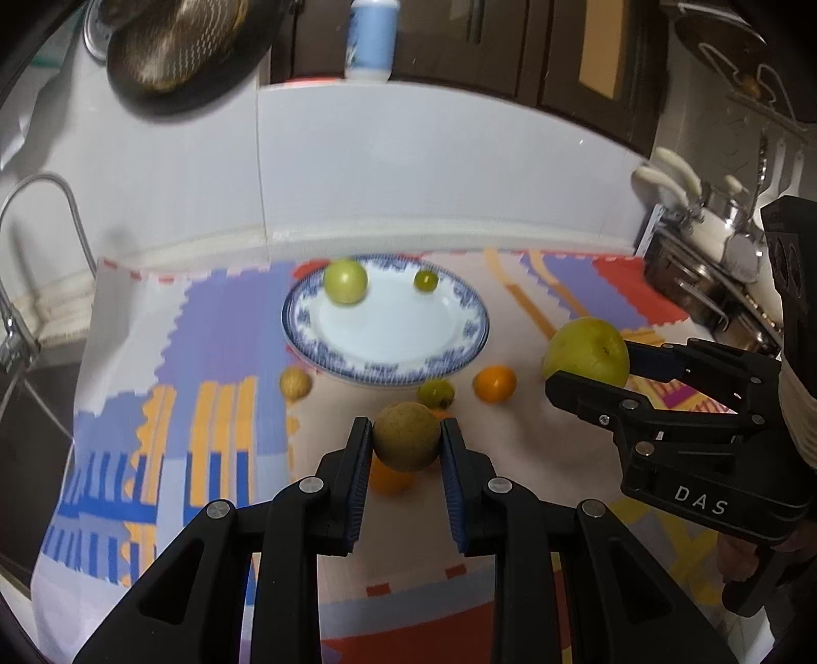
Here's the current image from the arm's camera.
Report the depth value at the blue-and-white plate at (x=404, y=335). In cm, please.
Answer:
Estimated at 31.5 centimeters.
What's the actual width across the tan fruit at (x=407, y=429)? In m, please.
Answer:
Probably around 0.024 meters.
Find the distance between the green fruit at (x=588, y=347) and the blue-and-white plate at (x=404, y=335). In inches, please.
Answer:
8.0 inches or so.
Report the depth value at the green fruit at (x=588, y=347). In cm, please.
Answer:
The green fruit at (x=588, y=347) sits about 13.3 centimeters away.
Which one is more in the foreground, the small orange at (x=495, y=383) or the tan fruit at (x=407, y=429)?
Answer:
Pretty sure it's the tan fruit.
